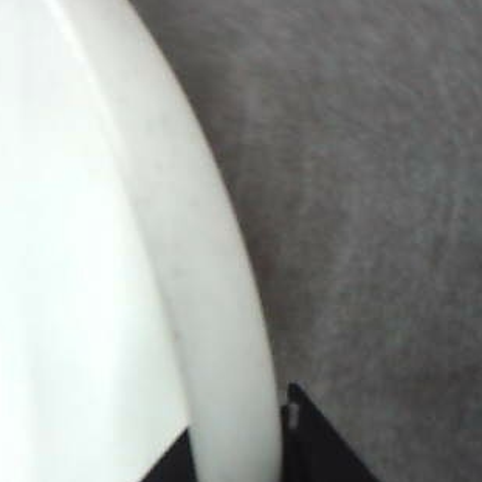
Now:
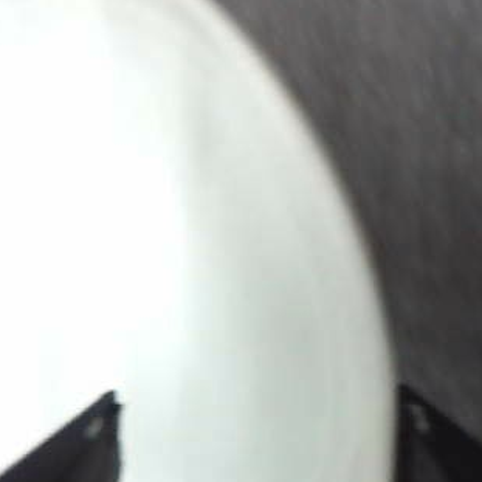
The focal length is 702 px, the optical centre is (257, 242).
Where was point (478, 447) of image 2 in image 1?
on the gripper
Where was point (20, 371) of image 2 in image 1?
[97, 280]
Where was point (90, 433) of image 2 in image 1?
on the gripper
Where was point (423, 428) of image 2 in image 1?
on the gripper
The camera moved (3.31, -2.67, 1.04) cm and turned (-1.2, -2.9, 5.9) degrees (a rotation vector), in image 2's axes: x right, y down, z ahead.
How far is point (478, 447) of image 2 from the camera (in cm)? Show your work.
Same point in image 1: it moves with the camera, so can't triangulate
Estimated depth ≈ 10.3 cm
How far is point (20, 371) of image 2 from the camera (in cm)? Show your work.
Same point in image 1: (97, 280)
Lens distortion: small
Corrected for the turn = (97, 280) rotated by (1.2, 2.9, -5.9) degrees = (138, 279)
Parallax in x = 138 - 20 = 118 px
Pixels from centre = 138 - 257 = -119 px
Depth = (focal length × move right - pixels from centre × move ahead) / parallax = (702 × 3.31 - (-119) × 1.04) / 118 = (2323.62 - (-123.76)) / 118 = 2447.38 / 118 = 20.7 cm
